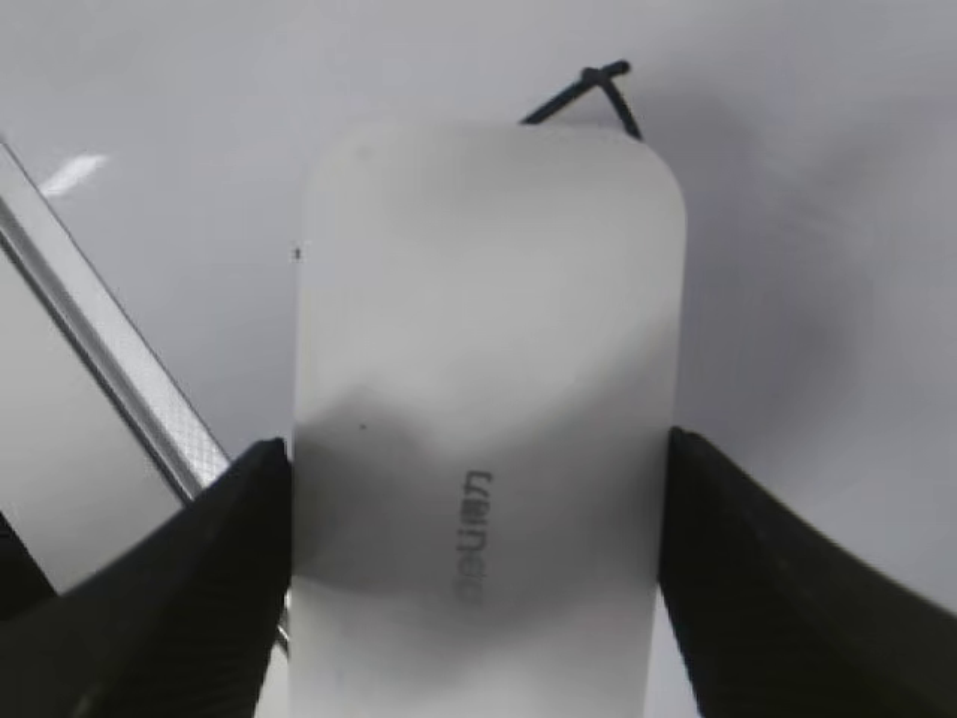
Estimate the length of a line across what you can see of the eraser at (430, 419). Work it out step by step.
Actual size ≈ 5.7 cm
Edge pixels: (296, 416), (668, 427)
Size in the image = √((668 − 296)² + (427 − 416)²) = 372 px
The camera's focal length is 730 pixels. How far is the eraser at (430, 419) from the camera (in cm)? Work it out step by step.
Distance = focal length × actual size / size in the image = 730 × 5.7 / 372 = 11.2 cm
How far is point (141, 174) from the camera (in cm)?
24.1
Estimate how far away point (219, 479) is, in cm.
10.0
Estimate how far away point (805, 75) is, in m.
0.219
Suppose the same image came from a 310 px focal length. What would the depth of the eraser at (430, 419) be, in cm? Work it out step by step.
Distance = focal length × actual size / size in the image = 310 × 5.7 / 372 = 4.8 cm
